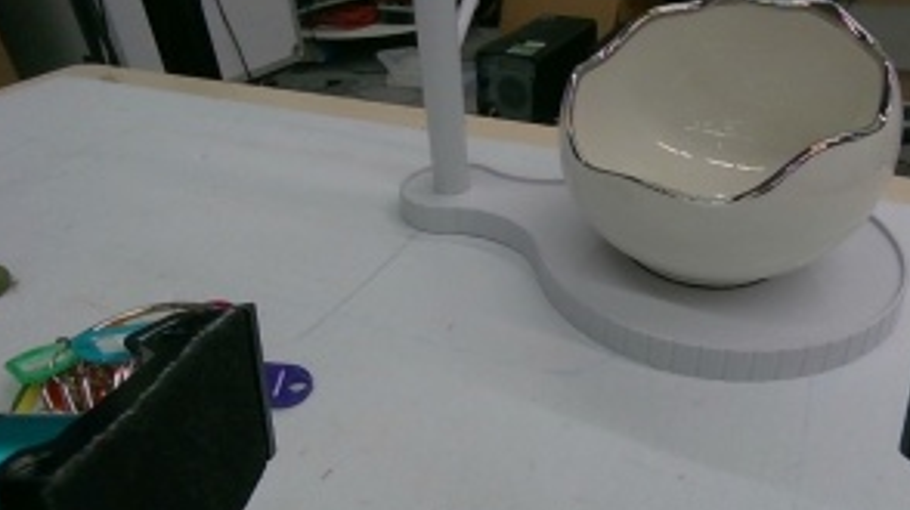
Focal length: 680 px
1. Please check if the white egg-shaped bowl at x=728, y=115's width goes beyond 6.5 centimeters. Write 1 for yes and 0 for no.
1
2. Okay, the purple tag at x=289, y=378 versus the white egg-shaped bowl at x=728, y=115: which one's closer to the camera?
The purple tag.
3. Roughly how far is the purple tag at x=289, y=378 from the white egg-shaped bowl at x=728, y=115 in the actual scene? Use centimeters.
22.9 centimeters.
